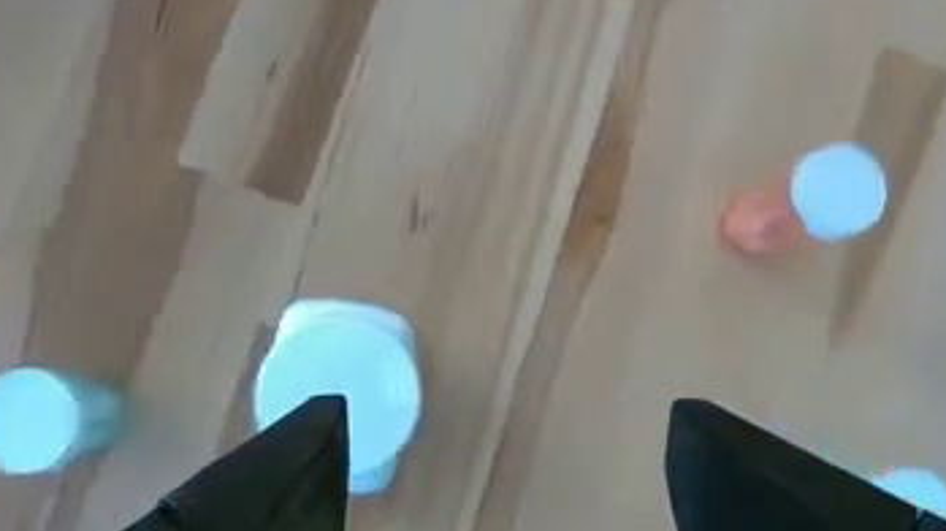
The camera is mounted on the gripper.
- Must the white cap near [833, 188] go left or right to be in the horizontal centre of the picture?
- left
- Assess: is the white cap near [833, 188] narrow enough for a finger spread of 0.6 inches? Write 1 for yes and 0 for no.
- 0
